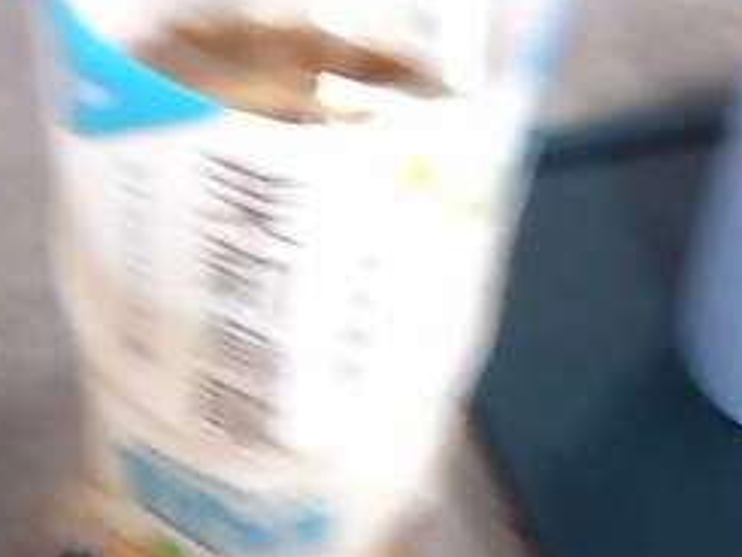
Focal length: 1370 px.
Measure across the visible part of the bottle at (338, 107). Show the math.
Actual size ≈ 5.9 cm
Edges: (48, 136), (540, 88)
Size in pixels = √((540 − 48)² + (136 − 88)²) = 494 px
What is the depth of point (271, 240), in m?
0.160
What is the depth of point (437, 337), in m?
0.191
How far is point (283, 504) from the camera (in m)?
0.207
